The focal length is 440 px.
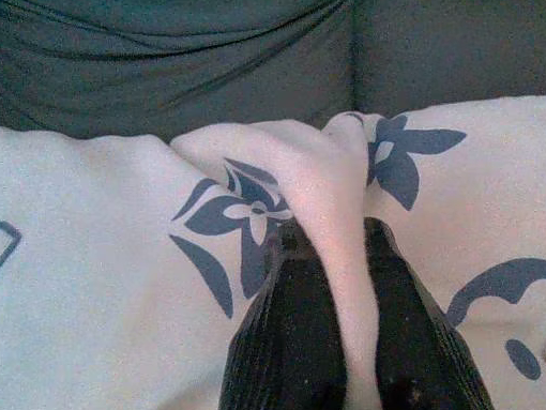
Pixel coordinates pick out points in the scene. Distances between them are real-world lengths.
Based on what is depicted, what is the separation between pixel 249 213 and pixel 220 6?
438 mm

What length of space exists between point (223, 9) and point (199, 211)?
432 millimetres

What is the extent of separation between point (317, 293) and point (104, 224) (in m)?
0.079

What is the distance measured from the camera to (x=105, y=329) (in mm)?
102

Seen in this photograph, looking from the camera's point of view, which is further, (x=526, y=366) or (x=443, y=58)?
(x=443, y=58)

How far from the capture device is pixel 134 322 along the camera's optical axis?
0.102 m

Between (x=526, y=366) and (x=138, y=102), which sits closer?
(x=526, y=366)

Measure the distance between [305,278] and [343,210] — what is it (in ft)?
0.051

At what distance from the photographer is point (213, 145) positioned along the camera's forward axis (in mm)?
127

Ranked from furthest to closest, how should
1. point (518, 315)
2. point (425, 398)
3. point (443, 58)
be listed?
point (443, 58), point (518, 315), point (425, 398)

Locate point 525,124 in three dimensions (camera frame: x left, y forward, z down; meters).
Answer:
(-0.077, 0.126, -0.024)

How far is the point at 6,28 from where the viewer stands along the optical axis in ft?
1.683

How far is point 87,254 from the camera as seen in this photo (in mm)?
119

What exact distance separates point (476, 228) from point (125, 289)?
0.093 meters

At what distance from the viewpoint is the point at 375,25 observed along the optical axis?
51.1 centimetres

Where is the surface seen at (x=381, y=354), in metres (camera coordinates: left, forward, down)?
(-0.016, 0.061, 0.022)

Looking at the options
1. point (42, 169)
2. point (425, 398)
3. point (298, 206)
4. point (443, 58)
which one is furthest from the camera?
point (443, 58)

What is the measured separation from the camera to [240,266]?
0.109m

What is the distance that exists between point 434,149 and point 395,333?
0.077m

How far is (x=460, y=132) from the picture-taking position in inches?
5.03

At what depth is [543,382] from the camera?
0.094 m

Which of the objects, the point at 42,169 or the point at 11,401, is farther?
the point at 42,169

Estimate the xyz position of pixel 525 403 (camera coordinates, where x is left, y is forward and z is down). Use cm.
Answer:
(-5.5, 9.0, 4.3)
